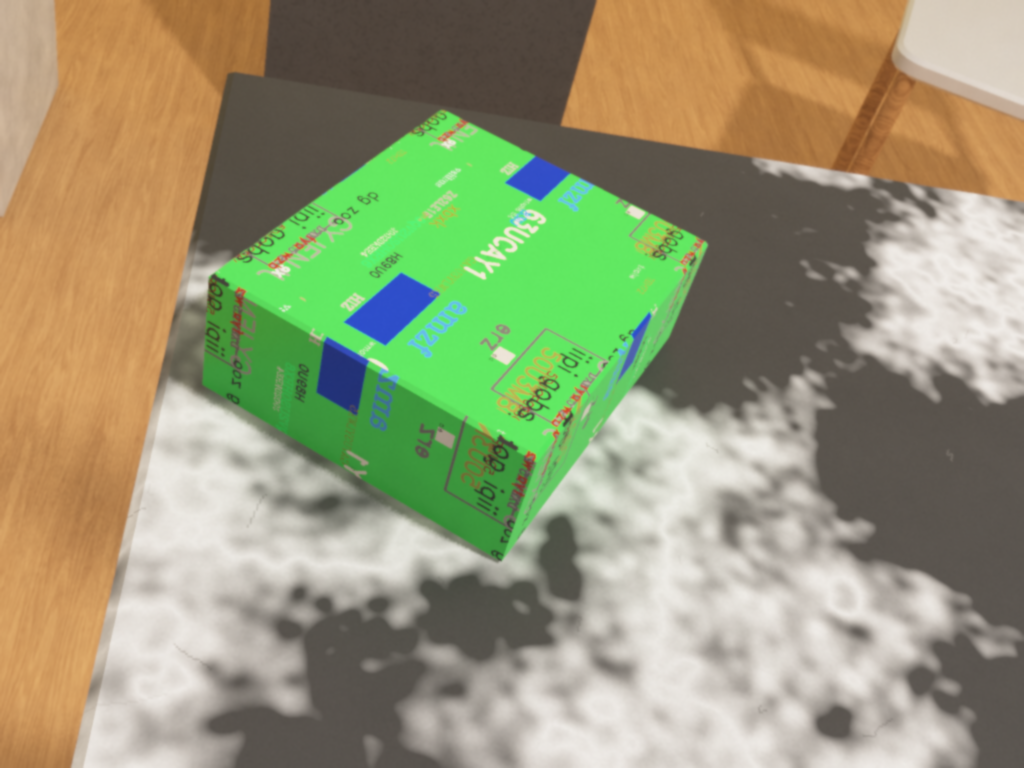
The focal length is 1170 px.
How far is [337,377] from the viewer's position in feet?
0.683

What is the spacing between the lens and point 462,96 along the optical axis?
6.040 feet

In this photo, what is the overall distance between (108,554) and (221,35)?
115.2cm

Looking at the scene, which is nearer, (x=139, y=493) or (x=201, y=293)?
(x=139, y=493)

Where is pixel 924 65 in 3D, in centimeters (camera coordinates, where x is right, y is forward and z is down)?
(55.0, 155.4, -42.5)

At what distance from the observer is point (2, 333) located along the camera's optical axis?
1467 mm

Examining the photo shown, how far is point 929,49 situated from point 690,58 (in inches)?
35.41

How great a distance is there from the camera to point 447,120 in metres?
0.264

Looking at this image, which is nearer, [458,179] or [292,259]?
[292,259]

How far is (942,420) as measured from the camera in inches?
10.78

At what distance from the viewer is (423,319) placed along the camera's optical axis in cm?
21.3

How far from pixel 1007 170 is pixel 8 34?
188.7cm

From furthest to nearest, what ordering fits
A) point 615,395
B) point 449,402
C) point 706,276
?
point 706,276 > point 615,395 > point 449,402

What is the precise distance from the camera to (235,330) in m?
0.215

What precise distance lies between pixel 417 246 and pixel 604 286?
0.038m

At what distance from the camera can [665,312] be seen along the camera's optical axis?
0.246 metres

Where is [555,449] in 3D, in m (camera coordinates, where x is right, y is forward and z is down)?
(0.008, 0.206, 0.012)
